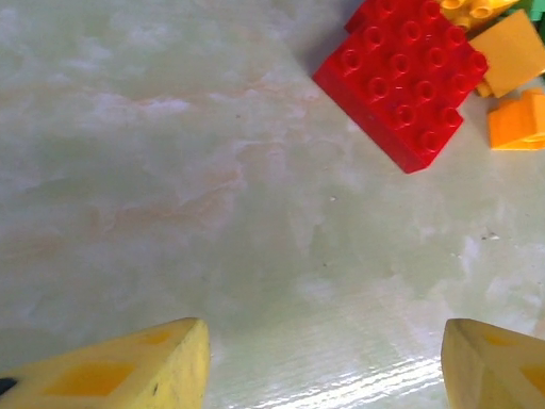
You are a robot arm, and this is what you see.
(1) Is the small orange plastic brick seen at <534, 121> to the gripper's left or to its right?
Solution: Right.
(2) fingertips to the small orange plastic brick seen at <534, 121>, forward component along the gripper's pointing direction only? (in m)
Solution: 0.112 m.
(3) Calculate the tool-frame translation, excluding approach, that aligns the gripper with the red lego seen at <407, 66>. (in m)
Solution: Right 0.034 m, up 0.028 m.
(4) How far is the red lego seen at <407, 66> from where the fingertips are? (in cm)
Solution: 12.2 cm.
